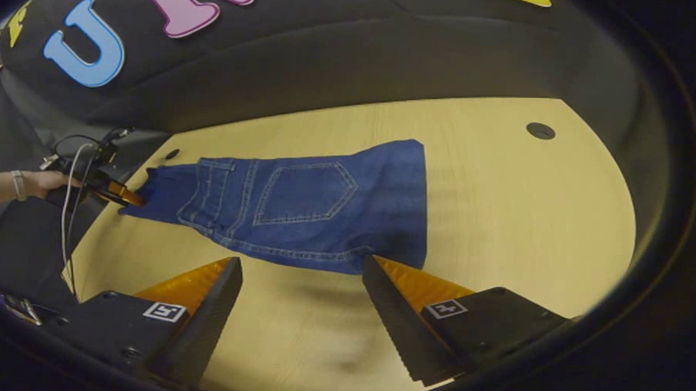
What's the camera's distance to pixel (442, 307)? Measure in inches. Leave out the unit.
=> 3.1
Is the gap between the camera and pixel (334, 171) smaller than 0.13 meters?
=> No.
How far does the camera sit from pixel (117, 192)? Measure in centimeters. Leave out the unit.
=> 30.6
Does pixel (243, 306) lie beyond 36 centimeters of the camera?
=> No.
